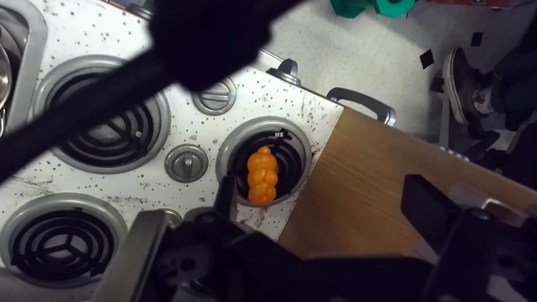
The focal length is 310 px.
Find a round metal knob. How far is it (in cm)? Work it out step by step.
Pixel: (187, 160)
Endpoints: (165, 163), (207, 163)
Size in pixels = 207 − 165 = 42 px
Real size ≈ 5.2 cm
Depth = focal length × real size / size in pixels = 310 × 5.2 / 42 = 38.4 cm
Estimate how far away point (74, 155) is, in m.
0.33
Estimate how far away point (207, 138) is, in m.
0.39
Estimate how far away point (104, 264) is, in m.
0.39
